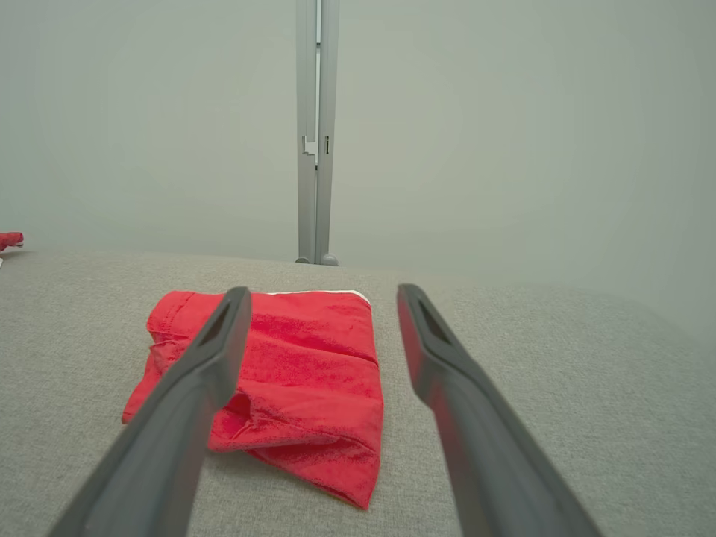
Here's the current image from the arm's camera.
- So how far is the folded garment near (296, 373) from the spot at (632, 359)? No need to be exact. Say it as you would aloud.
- Thirty-three centimetres.
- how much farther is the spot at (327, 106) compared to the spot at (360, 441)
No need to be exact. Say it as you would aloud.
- Fifty centimetres.
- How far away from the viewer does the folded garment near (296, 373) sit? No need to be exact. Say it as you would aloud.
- Twenty-six centimetres.
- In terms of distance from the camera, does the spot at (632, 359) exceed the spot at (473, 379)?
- Yes.
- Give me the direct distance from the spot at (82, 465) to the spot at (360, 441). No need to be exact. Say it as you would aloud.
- Eighteen centimetres.
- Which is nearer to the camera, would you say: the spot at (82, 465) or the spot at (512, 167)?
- The spot at (82, 465).
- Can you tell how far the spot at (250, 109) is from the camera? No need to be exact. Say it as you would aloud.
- Seventy-two centimetres.
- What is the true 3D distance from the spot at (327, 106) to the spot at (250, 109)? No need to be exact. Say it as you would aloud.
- Fifteen centimetres.
